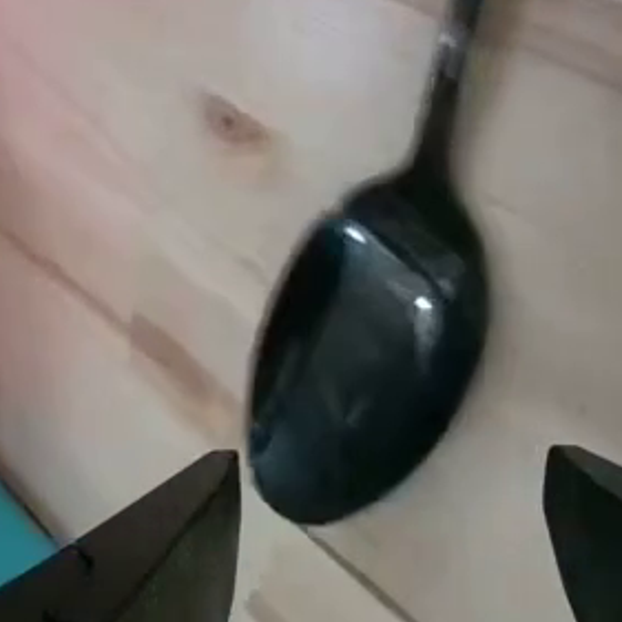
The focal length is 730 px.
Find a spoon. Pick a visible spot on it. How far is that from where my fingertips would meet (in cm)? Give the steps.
Where the fingertips would meet: pixel (409, 490), depth ≈ 10.9 cm
Spoon: pixel (366, 350), depth ≈ 13.3 cm
Ahead = object depth - fingertip depth = 13.3 - 10.9 = 2.4 cm
Right of the fingertips ≈ -0.6 cm
Down from the fingertips ≈ -2.1 cm
Distance = sqrt(ahead^2 + right^2 + down^2) = sqrt(2.4^2 + (-0.6)^2 + (-2.1)^2) = 3.2 cm
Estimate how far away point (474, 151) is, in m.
0.128
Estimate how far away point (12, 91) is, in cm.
21.5
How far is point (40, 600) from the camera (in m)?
0.063
